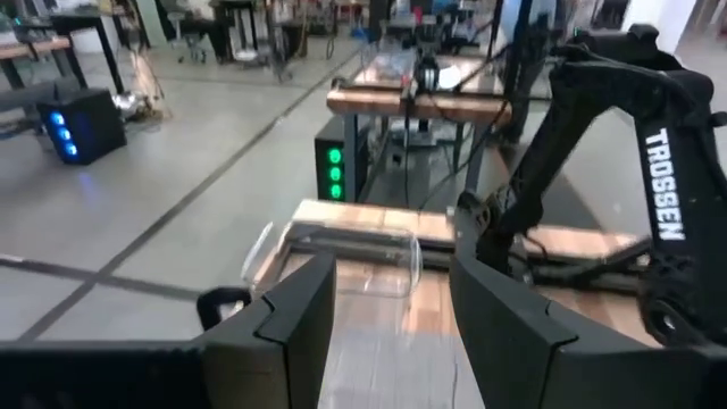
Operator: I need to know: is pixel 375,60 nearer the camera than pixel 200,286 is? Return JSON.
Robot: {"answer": false}
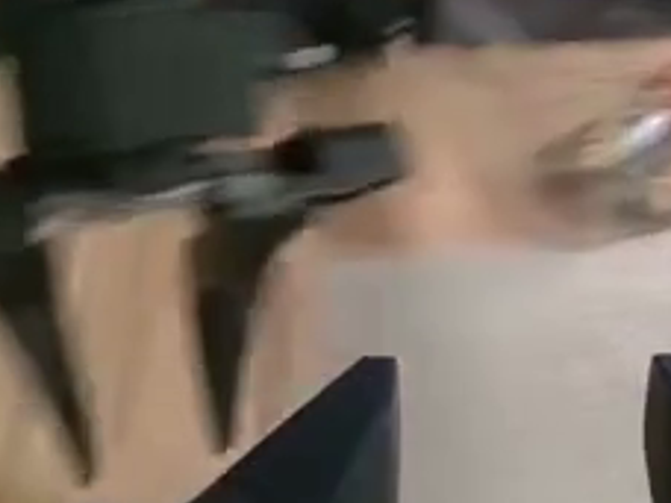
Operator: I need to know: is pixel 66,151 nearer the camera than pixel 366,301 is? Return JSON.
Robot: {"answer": true}
